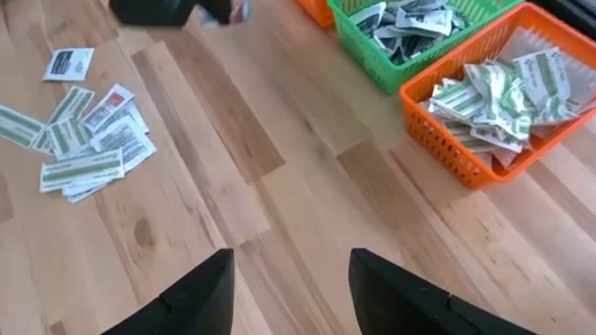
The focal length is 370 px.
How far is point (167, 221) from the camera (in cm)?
35.8
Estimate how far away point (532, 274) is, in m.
0.296
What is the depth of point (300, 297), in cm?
31.5
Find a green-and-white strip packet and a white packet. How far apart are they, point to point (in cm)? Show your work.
Green-and-white strip packet: pixel (95, 168), depth ≈ 38.5 cm
White packet: pixel (67, 68), depth ≈ 45.1 cm
Difference in the image plane ≈ 14.4 cm
Depth difference = 45.1 - 38.5 = 6.6 cm
Distance = sqrt(difference in the image plane^2 + depth difference^2) = sqrt(14.4^2 + 6.6^2) = 15.8 cm
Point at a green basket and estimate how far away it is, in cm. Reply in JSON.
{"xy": [376, 62], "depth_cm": 35.2}
